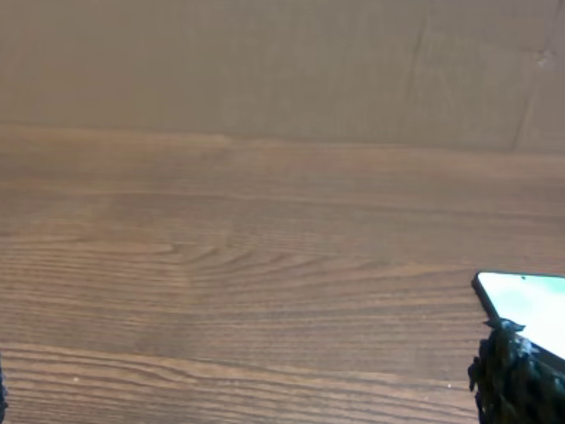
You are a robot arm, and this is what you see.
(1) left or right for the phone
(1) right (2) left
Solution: (1) right
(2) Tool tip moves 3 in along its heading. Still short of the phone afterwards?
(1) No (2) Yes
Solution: (2) Yes
